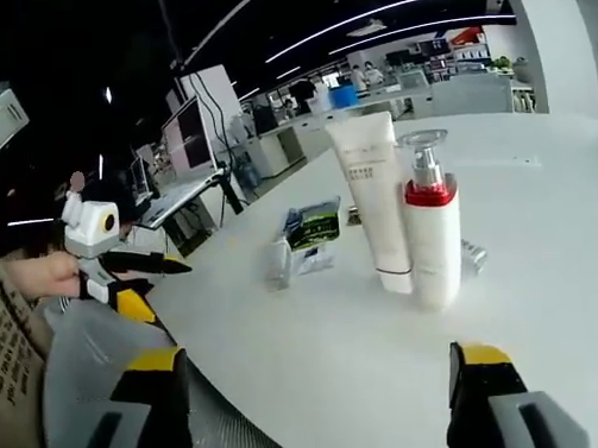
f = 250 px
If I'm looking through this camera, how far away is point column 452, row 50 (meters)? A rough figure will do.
3.20 meters
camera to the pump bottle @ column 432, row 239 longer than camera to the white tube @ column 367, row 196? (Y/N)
N
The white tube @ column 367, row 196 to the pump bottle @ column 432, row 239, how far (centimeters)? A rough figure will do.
7 centimeters
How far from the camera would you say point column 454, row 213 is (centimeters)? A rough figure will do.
16 centimeters
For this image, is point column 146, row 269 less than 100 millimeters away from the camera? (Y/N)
N
